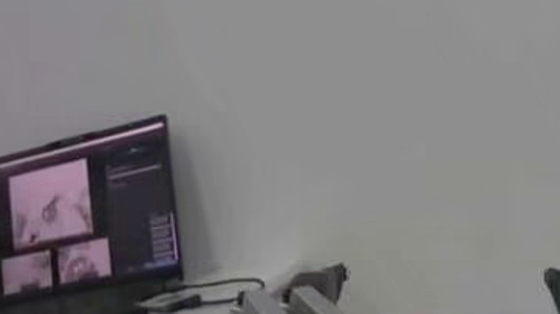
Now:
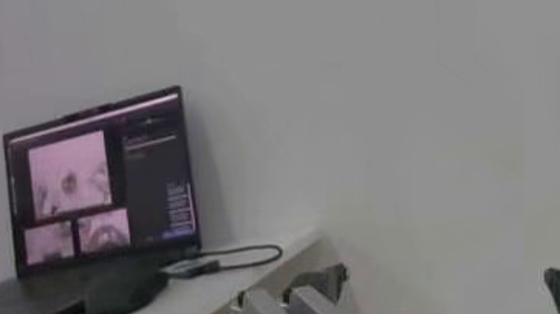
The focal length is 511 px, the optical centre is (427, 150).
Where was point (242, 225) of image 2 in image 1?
[225, 255]
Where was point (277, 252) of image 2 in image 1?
[259, 286]
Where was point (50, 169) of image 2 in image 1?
[30, 197]
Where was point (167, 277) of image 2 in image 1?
[147, 312]
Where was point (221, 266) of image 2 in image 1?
[203, 301]
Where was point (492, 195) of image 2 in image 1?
[477, 228]
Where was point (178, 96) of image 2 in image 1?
[164, 125]
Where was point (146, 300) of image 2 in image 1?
out of view
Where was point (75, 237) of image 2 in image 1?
[53, 267]
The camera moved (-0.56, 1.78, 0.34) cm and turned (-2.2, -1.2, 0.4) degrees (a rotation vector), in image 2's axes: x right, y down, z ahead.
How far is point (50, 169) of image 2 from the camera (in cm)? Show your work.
Match in image 1: (30, 197)
Lens distortion: too large to triangulate
Depth ≈ 84.0 cm
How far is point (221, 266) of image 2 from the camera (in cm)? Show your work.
Match in image 1: (203, 301)
Lens distortion: small
Without the rotation = (203, 301) rotated by (2.2, 1.2, -0.4) degrees = (219, 280)
Disparity in y = 280 - 266 = 14 px
Pixels from centre = 280 - 150 = 130 px
Depth = (focal length * move down - pixels from centre * move ahead) / disparity = (511 * 1.78 - 130 * 0.34) / 14 = (909.58 - 44.2) / 14 = 865.38 / 14 = 61.8 cm
